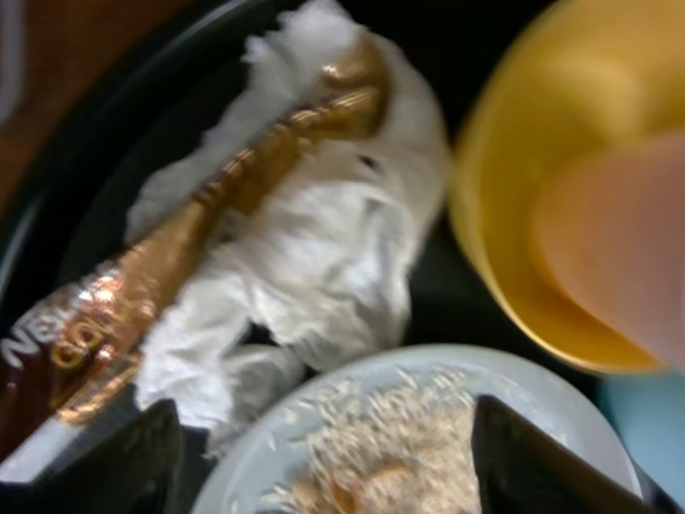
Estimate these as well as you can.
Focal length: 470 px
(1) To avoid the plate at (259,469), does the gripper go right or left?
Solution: Right
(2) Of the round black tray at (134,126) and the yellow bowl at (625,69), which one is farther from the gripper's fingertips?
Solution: The yellow bowl
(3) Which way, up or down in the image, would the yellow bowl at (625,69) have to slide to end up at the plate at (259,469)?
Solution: Down
